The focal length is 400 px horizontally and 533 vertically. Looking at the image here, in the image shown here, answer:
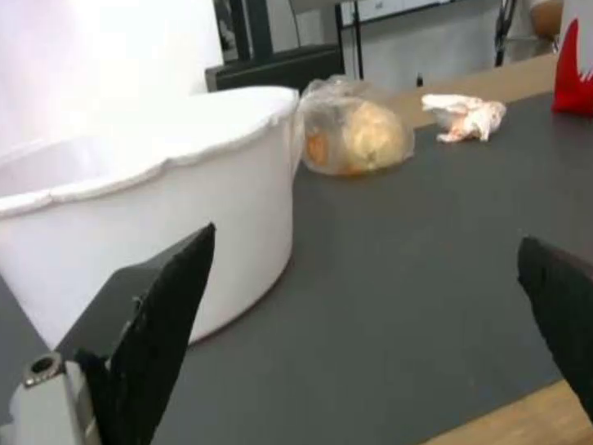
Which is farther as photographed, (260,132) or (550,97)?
(550,97)

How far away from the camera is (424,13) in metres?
3.066

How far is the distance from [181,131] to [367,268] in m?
0.212

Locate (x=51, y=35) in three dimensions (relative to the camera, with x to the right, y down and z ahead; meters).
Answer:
(-0.403, -0.232, 0.709)

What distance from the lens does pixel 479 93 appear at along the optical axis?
648 mm

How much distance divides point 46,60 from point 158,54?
0.179 meters

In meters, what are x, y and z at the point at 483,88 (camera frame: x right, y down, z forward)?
(0.329, -0.176, 0.674)

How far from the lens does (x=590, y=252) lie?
0.248 metres

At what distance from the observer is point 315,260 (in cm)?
31.4

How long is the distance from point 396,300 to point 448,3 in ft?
10.483

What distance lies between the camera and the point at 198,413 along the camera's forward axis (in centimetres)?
21.0

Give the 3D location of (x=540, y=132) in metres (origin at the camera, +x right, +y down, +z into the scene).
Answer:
(0.289, -0.080, 0.447)

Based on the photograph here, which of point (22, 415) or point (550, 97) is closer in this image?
point (22, 415)

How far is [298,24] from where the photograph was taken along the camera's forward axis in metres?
2.786

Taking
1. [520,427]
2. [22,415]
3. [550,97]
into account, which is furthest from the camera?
[550,97]

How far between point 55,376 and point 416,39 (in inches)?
132.81

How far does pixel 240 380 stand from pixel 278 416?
0.036m

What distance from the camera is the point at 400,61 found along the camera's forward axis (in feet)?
10.237

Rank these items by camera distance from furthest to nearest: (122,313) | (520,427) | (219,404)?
(219,404) → (520,427) → (122,313)

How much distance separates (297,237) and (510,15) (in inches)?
95.88

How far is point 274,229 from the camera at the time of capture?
0.278 metres

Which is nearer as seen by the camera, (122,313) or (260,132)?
(122,313)

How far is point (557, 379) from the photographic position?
17.6 centimetres
